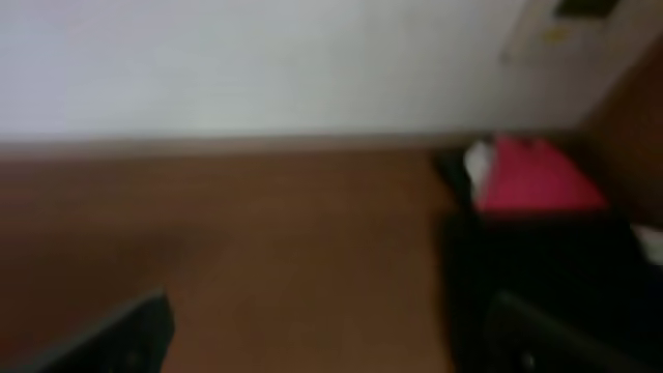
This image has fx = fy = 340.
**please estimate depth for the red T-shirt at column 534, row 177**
45 centimeters from the camera.

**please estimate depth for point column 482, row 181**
47 centimeters from the camera.

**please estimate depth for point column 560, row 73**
50 centimeters from the camera.

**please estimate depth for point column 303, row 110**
48 centimeters from the camera.

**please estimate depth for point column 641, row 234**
42 centimeters from the camera.

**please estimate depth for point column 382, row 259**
41 centimeters from the camera.

